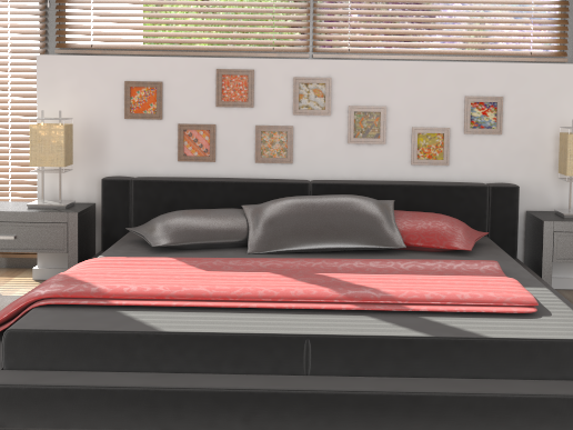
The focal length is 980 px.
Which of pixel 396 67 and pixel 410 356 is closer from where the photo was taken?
pixel 410 356

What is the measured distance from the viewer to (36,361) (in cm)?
302

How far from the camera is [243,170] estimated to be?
5244mm

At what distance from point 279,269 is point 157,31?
2.14 metres

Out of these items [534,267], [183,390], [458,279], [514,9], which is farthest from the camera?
[514,9]

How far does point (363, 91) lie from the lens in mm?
5170

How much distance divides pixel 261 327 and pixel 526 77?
2681mm

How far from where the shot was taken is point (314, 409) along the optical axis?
2.86 m

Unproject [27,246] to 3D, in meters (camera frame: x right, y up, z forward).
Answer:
(-1.27, -0.15, 4.88)

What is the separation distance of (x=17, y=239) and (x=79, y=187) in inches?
20.7

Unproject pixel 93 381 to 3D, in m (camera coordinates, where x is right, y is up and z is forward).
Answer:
(-0.56, -0.48, 2.92)

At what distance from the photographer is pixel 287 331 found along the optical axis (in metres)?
3.03

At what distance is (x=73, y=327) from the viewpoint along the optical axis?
3056mm

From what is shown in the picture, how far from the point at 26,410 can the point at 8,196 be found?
288 centimetres

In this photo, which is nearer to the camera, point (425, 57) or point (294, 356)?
point (294, 356)

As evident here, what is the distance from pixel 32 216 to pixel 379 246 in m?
1.72

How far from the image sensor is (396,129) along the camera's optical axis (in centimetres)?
519

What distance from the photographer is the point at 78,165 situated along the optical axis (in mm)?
5261

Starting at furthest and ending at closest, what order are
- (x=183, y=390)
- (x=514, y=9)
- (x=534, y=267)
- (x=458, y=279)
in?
(x=514, y=9)
(x=534, y=267)
(x=458, y=279)
(x=183, y=390)

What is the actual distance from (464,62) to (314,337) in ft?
8.48

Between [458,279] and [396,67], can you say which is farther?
[396,67]

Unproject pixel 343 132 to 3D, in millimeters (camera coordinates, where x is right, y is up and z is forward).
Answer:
(304, 436, 5203)

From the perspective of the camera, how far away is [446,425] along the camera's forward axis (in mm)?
2858
